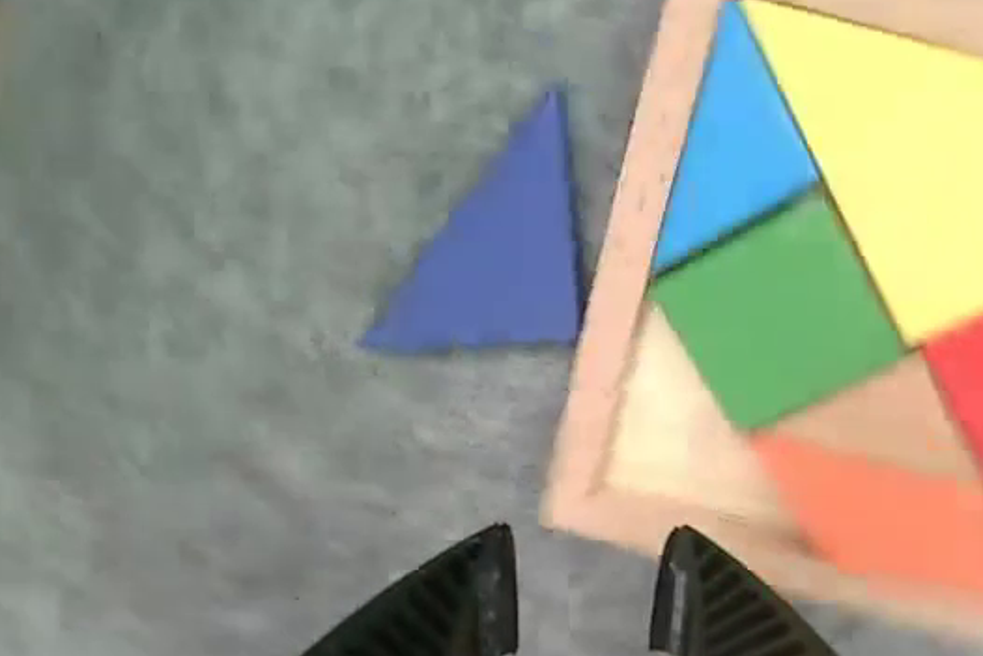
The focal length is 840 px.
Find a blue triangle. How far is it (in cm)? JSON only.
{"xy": [744, 159], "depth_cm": 15.1}
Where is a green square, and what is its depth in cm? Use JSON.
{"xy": [782, 322], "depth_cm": 16.2}
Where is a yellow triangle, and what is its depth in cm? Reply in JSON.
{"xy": [982, 176], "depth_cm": 15.0}
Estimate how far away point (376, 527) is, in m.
0.21
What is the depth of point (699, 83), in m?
0.15
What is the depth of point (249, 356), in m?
0.19
